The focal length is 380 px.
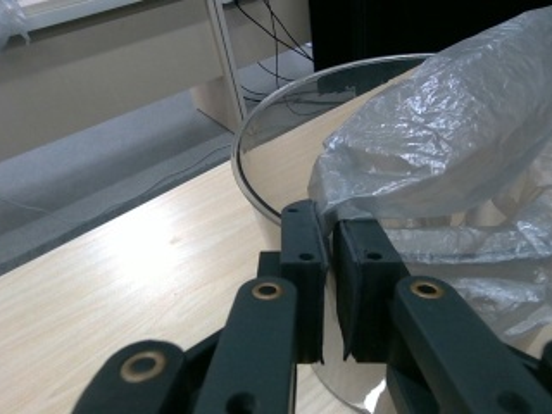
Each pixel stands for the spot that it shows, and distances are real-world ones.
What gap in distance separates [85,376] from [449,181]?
0.287 m

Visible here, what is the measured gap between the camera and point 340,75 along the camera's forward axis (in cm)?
22.1

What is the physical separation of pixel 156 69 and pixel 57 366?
4.633 ft

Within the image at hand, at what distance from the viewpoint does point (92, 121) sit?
1465 millimetres

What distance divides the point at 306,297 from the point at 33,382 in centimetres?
29.5

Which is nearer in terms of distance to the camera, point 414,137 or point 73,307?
point 414,137

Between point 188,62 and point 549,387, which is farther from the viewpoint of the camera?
point 188,62

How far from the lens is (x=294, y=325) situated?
0.204 feet

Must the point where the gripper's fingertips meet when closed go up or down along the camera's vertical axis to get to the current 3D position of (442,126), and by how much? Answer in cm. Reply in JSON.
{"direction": "up", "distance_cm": 3.3}

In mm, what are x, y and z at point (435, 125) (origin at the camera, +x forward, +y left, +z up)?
(116, -51, 26)

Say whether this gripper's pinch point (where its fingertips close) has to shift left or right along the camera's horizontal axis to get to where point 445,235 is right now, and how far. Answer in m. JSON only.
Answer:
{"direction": "right", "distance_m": 0.034}

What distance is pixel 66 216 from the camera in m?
1.609

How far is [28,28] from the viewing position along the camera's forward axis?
1.181 m

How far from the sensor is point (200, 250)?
35.9 cm

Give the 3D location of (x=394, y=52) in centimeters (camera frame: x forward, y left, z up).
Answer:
(145.4, -46.9, 61.0)

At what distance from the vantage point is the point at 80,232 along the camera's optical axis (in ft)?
4.951

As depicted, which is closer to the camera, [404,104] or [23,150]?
[404,104]

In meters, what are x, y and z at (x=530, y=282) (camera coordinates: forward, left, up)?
(0.105, -0.074, -0.022)

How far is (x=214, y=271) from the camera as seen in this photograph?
0.336 m

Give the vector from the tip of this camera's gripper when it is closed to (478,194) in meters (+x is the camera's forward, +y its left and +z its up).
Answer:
(0.005, -0.051, 0.012)

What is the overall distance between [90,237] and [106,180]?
4.955ft

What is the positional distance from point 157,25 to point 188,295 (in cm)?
138.2

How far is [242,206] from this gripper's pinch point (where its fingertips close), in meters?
0.292

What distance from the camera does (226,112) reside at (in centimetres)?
187.8

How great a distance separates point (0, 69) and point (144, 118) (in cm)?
106.1

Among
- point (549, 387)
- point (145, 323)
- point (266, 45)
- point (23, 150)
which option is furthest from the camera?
point (266, 45)

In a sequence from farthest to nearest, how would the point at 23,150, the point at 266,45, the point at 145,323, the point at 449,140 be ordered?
the point at 266,45 → the point at 23,150 → the point at 145,323 → the point at 449,140
